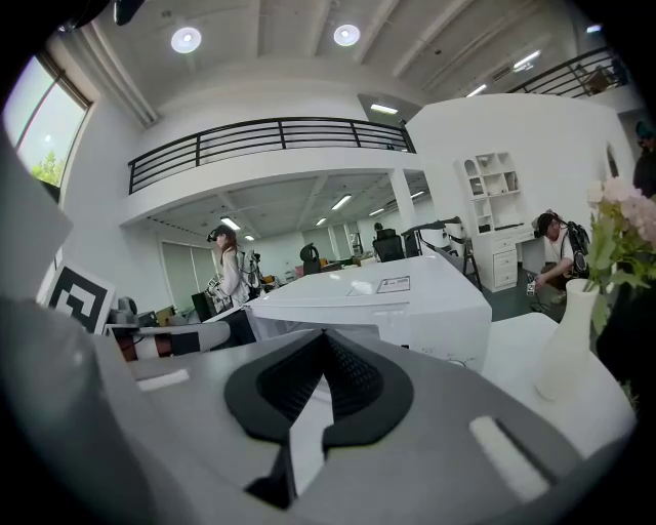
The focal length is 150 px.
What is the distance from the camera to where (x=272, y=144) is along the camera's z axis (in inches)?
88.59

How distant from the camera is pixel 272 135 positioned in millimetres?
2230

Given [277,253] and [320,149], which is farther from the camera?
[277,253]

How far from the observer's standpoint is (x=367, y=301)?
188mm

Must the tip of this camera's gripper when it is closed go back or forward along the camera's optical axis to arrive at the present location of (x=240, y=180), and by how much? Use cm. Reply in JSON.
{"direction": "forward", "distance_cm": 191.7}

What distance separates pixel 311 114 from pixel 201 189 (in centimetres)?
246.3

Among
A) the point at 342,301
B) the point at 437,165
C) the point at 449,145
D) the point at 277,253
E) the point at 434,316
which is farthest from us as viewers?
the point at 277,253

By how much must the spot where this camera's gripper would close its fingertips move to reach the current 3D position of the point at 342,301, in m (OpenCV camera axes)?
(0.028, 0.007, 0.102)

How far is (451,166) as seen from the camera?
210.6 centimetres

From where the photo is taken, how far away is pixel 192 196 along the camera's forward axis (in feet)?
6.127

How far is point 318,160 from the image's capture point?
2.347 meters

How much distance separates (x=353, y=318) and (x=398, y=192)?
3.389 m

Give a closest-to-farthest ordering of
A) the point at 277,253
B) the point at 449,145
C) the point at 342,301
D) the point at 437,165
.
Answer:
the point at 342,301 < the point at 449,145 < the point at 437,165 < the point at 277,253

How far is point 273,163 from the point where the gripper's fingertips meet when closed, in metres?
2.697

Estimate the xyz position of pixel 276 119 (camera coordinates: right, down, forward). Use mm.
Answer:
(-948, -2563, 2205)

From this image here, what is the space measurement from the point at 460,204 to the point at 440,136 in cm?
132.4

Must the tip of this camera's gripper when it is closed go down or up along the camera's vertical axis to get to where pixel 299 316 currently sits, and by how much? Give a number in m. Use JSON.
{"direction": "down", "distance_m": 0.043}

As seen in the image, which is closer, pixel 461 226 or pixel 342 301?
pixel 342 301

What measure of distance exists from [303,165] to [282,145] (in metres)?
0.620

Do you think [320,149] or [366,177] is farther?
[366,177]

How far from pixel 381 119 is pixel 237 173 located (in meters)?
3.606

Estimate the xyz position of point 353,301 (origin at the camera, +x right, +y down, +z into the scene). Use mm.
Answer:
(34, 57, 200)

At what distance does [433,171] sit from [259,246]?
5.333m

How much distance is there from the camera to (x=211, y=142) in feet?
6.290

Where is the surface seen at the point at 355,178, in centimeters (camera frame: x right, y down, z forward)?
(61.2, -178.4, 321.9)

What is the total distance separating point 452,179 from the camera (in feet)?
7.257

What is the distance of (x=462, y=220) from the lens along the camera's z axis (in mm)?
2313
